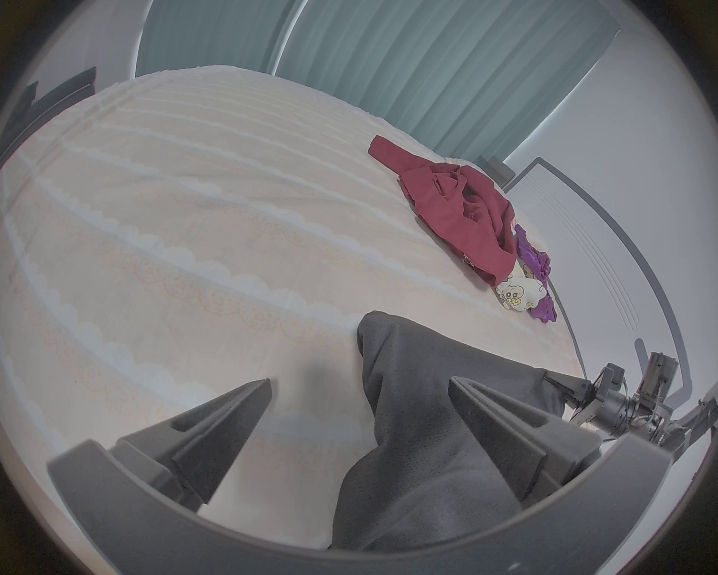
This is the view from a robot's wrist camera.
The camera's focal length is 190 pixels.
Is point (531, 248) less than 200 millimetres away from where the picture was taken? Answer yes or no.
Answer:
no
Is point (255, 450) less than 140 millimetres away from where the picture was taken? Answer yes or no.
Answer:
yes
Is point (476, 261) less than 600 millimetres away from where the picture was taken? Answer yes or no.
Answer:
yes
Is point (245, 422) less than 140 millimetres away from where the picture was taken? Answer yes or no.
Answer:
yes
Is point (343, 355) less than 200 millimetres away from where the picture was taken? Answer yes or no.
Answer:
yes
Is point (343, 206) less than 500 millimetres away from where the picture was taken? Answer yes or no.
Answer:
yes
